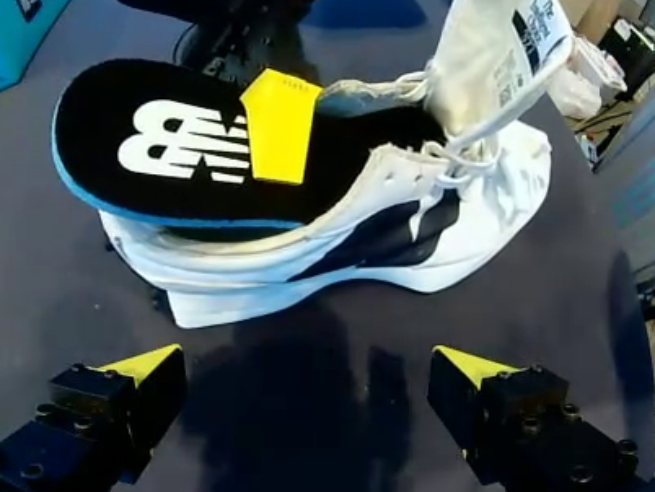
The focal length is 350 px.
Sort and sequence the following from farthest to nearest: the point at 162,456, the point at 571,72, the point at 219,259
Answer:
the point at 571,72 → the point at 162,456 → the point at 219,259

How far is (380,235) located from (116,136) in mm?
114

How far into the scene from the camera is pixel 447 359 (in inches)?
4.32

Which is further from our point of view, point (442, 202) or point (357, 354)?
point (357, 354)

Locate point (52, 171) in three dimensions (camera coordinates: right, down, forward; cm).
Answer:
(-23.5, -5.9, 22.2)

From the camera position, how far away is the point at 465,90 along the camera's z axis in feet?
0.472

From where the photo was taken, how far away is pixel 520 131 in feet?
0.571

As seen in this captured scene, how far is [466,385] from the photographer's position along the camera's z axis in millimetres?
94

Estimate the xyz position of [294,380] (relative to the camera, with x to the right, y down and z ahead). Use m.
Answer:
(-0.019, 0.079, 0.191)

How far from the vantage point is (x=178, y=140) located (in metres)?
0.097

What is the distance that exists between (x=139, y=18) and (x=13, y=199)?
0.266m

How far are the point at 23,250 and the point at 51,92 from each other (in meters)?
0.190

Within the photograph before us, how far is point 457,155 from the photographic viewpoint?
0.137 meters

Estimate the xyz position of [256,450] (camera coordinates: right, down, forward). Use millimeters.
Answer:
(-39, 120, 173)

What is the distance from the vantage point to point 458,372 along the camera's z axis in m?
0.101

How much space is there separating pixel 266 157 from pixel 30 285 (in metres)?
0.222

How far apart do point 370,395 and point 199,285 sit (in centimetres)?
11.9

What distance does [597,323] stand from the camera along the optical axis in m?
0.223

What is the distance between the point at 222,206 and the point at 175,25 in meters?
0.338

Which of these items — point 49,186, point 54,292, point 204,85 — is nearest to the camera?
point 204,85

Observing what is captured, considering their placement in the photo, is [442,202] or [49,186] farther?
[49,186]

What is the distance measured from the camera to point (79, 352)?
177mm

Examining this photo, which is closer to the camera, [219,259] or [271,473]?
[219,259]
